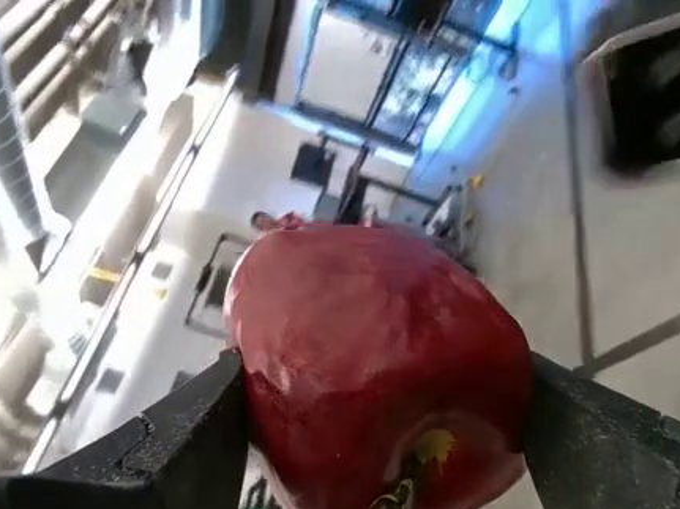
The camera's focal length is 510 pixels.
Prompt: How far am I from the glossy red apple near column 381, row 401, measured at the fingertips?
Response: Looks like 3 cm.

